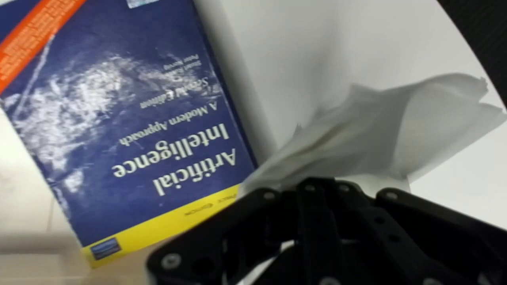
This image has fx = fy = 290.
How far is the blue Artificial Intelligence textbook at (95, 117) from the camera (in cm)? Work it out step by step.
True size ≈ 18.1 cm
Opposite edges: (25, 145), (218, 70)
Apparent size = √((218 - 25)² + (145 - 70)²) = 207 px
Distance = focal length · true size / apparent size = 290 · 18.1 / 207 = 25.4 cm
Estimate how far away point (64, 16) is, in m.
0.240
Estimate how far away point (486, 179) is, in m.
0.365
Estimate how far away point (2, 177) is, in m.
0.299
